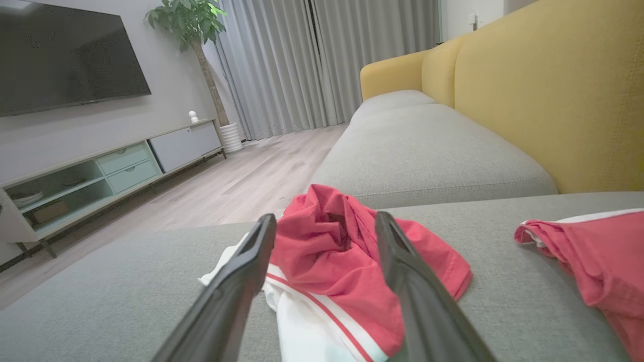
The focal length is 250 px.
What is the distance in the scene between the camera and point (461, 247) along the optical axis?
0.890 ft

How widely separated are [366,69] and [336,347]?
9.095 feet

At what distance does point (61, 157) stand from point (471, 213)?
2556 mm

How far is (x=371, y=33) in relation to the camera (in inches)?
116.84

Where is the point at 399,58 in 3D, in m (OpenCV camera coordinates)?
(0.736, -1.387, 2.366)

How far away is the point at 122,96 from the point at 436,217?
276.9cm

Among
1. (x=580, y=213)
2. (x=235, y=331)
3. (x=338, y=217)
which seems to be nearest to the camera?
(x=235, y=331)

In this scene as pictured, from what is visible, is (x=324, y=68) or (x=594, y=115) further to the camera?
(x=324, y=68)

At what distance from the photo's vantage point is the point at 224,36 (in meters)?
3.335

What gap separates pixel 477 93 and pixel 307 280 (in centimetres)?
109.2

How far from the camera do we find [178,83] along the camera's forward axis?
2778 millimetres

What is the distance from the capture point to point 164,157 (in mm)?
2180

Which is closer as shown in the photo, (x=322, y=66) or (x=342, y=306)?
(x=342, y=306)

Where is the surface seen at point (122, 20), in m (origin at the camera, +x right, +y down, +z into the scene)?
(-1.822, -1.648, 2.145)

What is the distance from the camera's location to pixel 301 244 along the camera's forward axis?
8.66 inches

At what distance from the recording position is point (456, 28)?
7.058 feet

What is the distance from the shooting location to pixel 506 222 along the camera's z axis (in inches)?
11.88

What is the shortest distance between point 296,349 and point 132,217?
2121mm

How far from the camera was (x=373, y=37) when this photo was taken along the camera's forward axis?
2.982m

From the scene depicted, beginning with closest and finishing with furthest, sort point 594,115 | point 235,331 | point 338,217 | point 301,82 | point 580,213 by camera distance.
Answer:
point 235,331 → point 338,217 → point 580,213 → point 594,115 → point 301,82

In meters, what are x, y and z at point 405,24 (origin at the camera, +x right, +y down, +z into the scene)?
(0.964, -2.077, 2.848)

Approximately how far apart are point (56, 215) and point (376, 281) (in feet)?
7.636

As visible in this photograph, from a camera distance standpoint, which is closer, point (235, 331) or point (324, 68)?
point (235, 331)
